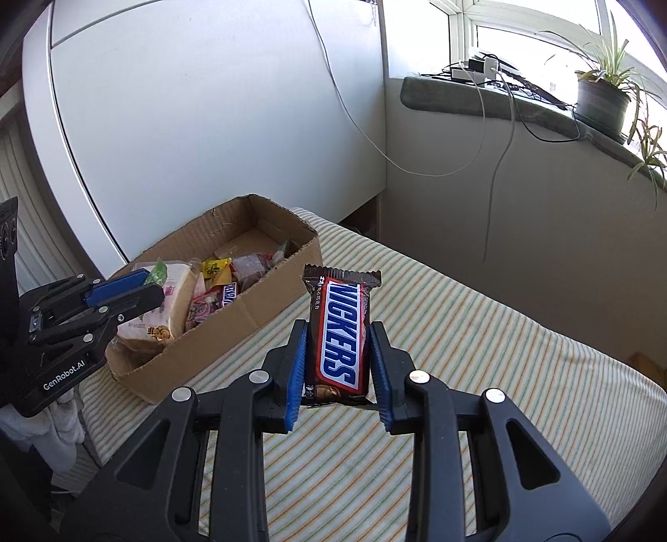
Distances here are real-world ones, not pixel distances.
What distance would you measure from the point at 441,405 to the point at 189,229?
1.127 ft

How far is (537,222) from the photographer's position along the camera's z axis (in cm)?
41.3

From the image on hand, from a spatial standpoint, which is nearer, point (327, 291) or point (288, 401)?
point (288, 401)

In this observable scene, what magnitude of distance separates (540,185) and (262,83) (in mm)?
534

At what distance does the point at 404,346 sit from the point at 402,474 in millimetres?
117

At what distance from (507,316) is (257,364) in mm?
260

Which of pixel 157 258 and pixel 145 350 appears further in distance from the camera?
pixel 157 258

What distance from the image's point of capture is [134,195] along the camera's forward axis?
237 millimetres

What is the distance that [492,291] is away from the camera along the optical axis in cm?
58.4

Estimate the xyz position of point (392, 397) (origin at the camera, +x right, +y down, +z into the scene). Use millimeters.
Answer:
(18, 41, 70)

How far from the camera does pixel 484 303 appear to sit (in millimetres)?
242

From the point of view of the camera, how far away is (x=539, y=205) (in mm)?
394

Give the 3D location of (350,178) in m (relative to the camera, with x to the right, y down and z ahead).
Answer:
(0.035, -0.192, 0.555)

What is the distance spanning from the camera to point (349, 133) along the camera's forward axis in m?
0.49

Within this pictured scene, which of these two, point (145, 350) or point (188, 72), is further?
point (188, 72)

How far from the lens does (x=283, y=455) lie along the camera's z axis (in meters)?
0.16

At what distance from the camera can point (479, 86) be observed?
0.40m

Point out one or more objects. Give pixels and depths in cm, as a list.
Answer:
- box [250,308]: 22.2 cm
- striped cloth [479,375]: 18.8 cm
